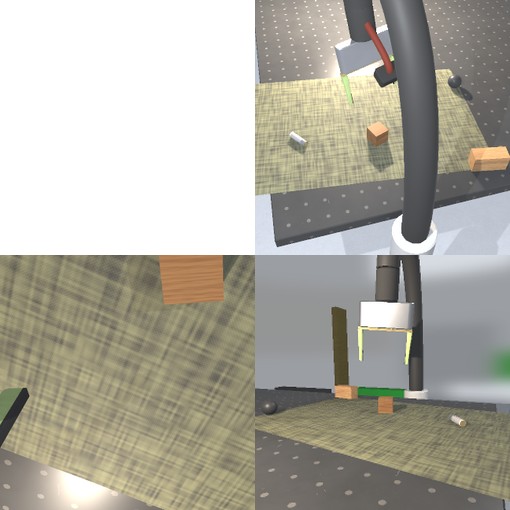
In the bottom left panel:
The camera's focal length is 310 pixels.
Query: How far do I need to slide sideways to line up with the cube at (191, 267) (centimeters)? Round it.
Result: right: 1
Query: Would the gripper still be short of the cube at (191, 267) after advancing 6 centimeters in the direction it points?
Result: Yes
